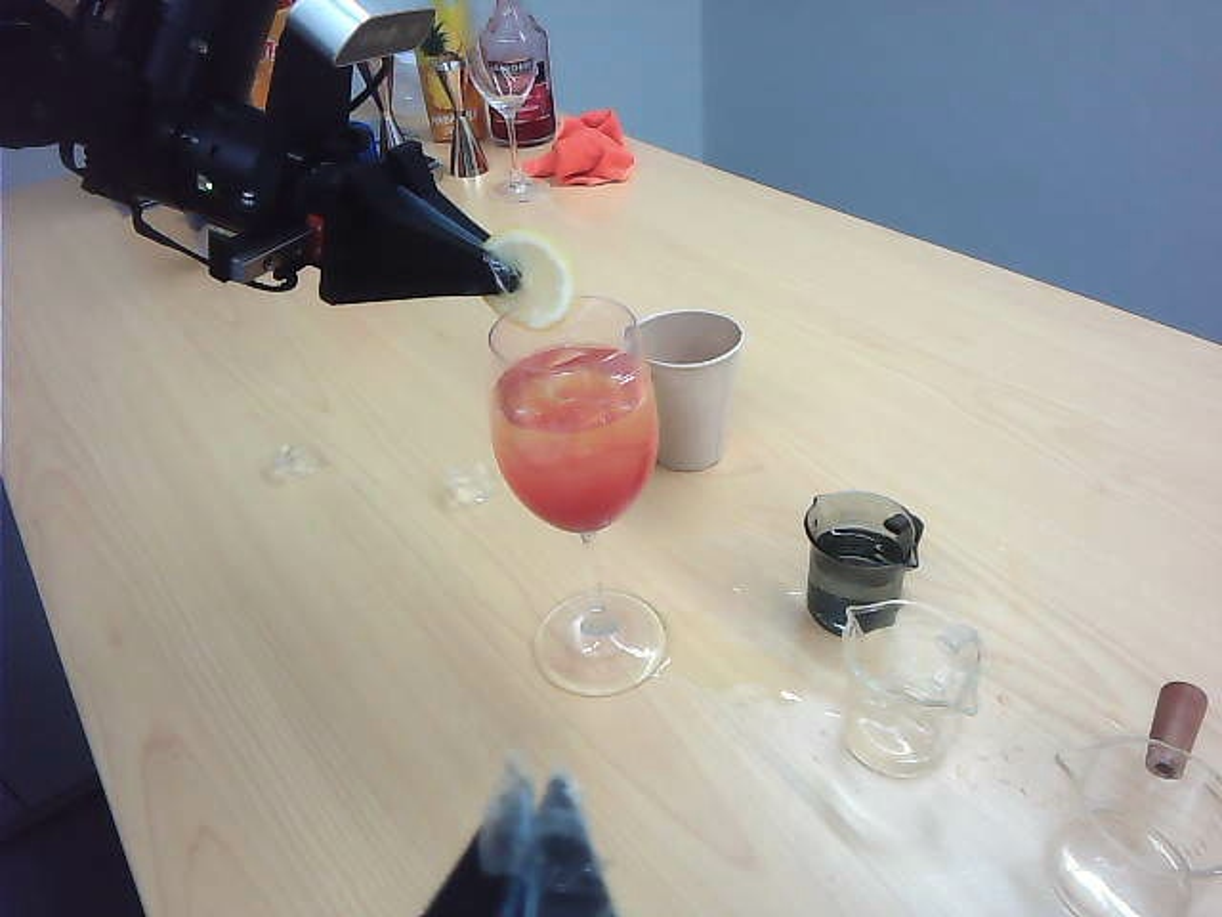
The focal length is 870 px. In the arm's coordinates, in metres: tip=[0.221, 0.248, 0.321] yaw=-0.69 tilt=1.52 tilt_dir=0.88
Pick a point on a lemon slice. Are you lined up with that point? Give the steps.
Lemon slice: at (541, 300)
Going straight down, the gripper lands: below the image
Gap right in the image ≈ -0.035 m
Gap up in the image ≈ 0.302 m
Image right, in the arm's axes = (cos(yaw), sin(yaw)) = (cos(-0.69), sin(-0.69)) = (0.771, -0.637)
Image up, in the arm's axes = (-sin(yaw), cos(yaw)) = (0.637, 0.771)
Move = gap right × image right + gap up × image up = -0.035 × (0.771, -0.637) + 0.302 × (0.637, 0.771) = (0.165, 0.255) m
Target = tip + move = (0.221, 0.248) + (0.165, 0.255) = (0.386, 0.503) m
Distance to move = √(0.165² + 0.255²) = 0.304 m
Lined up (within 0.02 m)? 0.304 ≥ 0.02, so no
